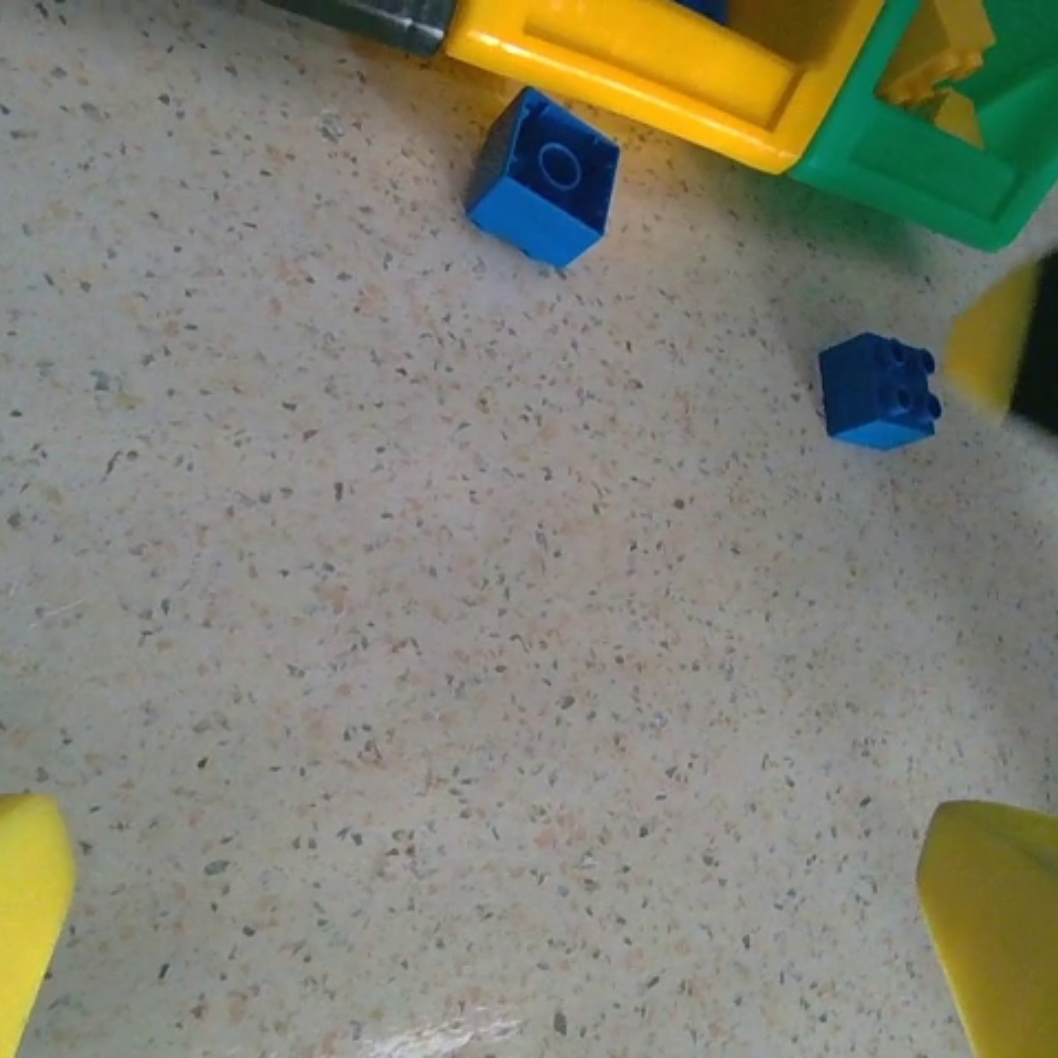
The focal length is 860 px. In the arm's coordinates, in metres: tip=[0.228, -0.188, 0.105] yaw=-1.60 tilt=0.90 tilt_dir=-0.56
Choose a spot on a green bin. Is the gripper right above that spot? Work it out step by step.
Green bin: pixel (1056, 67)
Spot straight below the gripper: (240, 805)
Gap right in the image ≈ 0.248 m
Gap up in the image ≈ 0.246 m
Image right, in the arm's axes = (cos(yaw), sin(yaw)) = (cos(-1.60), sin(-1.60)) = (-0.029, -1.000)
Image up, in the arm's axes = (-sin(yaw), cos(yaw)) = (1.000, -0.029)
Move = gap right × image right + gap up × image up = 0.248 × (-0.029, -1.000) + 0.246 × (1.000, -0.029) = (0.239, -0.255) m
Goal = tip + move = (0.228, -0.188) + (0.239, -0.255) = (0.467, -0.443) m
Distance to move = √(0.239² + (-0.255)²) = 0.349 m
Lined up (within 0.02 m)? 0.349 ≥ 0.02, so no
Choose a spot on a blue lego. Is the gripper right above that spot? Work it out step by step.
Blue lego: pixel (547, 170)
Spot straight below the gripper: (240, 805)
Gap right in the image ≈ 0.062 m
Gap up in the image ≈ 0.160 m
Image right, in the arm's axes = (cos(yaw), sin(yaw)) = (cos(-1.60), sin(-1.60)) = (-0.029, -1.000)
Image up, in the arm's axes = (-sin(yaw), cos(yaw)) = (1.000, -0.029)
Move = gap right × image right + gap up × image up = 0.062 × (-0.029, -1.000) + 0.160 × (1.000, -0.029) = (0.158, -0.067) m
Goal = tip + move = (0.228, -0.188) + (0.158, -0.067) = (0.386, -0.255) m
Distance to move = √(0.158² + (-0.067)²) = 0.172 m
Lined up (within 0.02 m)? 0.172 ≥ 0.02, so no
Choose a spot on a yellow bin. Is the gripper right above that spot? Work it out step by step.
Yellow bin: pixel (748, 89)
Spot straight below the gripper: (240, 805)
Gap right in the image ≈ 0.113 m
Gap up in the image ≈ 0.191 m
Image right, in the arm's axes = (cos(yaw), sin(yaw)) = (cos(-1.60), sin(-1.60)) = (-0.029, -1.000)
Image up, in the arm's axes = (-sin(yaw), cos(yaw)) = (1.000, -0.029)
Move = gap right × image right + gap up × image up = 0.113 × (-0.029, -1.000) + 0.191 × (1.000, -0.029) = (0.188, -0.119) m
Goal = tip + move = (0.228, -0.188) + (0.188, -0.119) = (0.416, -0.307) m
Distance to move = √(0.188² + (-0.119)²) = 0.222 m
Lined up (within 0.02 m)? 0.222 ≥ 0.02, so no
